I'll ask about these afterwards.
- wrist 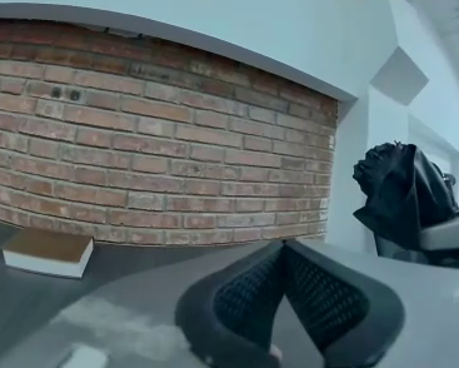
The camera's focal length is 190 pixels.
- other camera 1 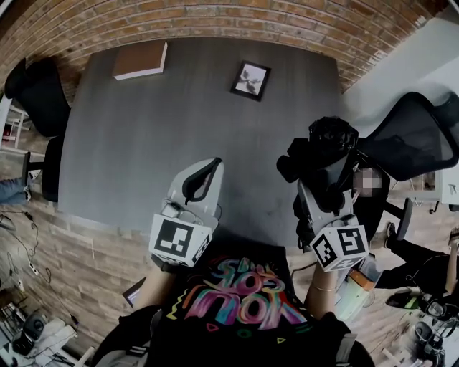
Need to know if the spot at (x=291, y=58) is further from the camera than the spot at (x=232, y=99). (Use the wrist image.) no
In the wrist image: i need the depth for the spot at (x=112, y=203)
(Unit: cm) 59.5 centimetres
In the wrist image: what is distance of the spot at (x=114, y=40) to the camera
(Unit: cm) 49.6 centimetres
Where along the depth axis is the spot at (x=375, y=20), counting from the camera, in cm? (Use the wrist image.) 48.0 centimetres
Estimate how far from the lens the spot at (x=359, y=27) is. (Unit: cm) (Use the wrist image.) 56.8 centimetres
